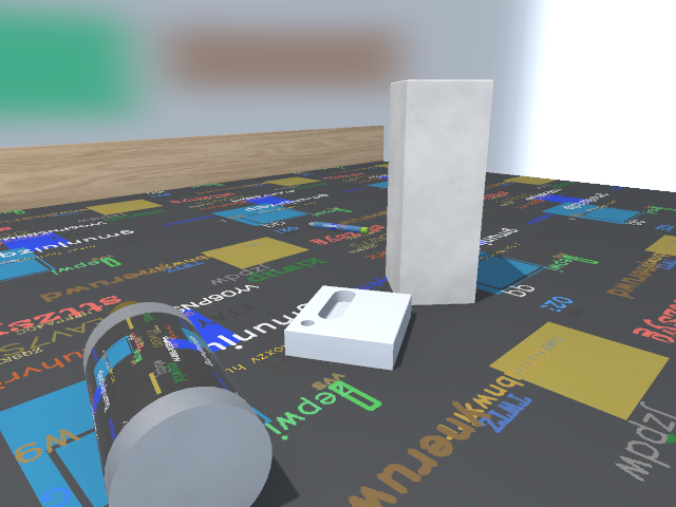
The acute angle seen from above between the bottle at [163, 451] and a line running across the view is 60 deg.
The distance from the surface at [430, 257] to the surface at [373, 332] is 114 millimeters.
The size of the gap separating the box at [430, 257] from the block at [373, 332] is 19 millimeters.
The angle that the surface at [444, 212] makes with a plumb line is 0 deg.
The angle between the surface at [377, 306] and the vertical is 90 deg.
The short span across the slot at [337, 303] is 19 millimeters.
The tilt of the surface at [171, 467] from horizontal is 90 deg.
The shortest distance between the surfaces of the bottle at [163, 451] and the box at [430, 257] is 195 millimeters.
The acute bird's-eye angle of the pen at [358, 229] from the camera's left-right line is 26 deg.
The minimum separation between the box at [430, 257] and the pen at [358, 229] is 170 millimeters.
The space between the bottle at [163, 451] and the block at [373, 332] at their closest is 65 millimeters.
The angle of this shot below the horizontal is 17 deg.
